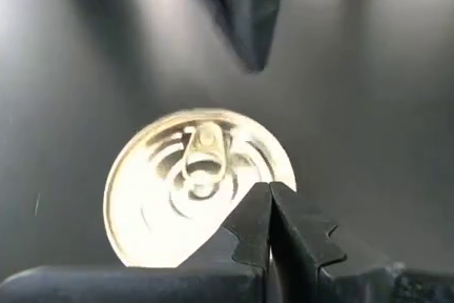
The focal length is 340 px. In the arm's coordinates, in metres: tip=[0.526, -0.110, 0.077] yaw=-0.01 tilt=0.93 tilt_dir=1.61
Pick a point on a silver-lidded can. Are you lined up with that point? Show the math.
Silver-lidded can: pixel (190, 164)
Spot straight below the gripper: (271, 260)
Offset right in the picture: about -0.041 m
Offset up in the picture: about 0.046 m
Picture right, in the arm's axes = (cos(yaw), sin(yaw)) = (cos(-0.01), sin(-0.01)) = (1.000, -0.010)
Picture up, in the arm's axes = (-sin(yaw), cos(yaw)) = (0.010, 1.000)
Move = offset right * picture right + offset up * picture up = -0.041 * (1.000, -0.010) + 0.046 * (0.010, 1.000) = (-0.041, 0.046) m
Target = tip + move = (0.526, -0.110) + (-0.041, 0.046) = (0.485, -0.064) m
Length of the move = sqrt((-0.041)^2 + 0.046^2) = 0.062 m
Lined up (within 0.02 m)? 0.062 >= 0.02, so no
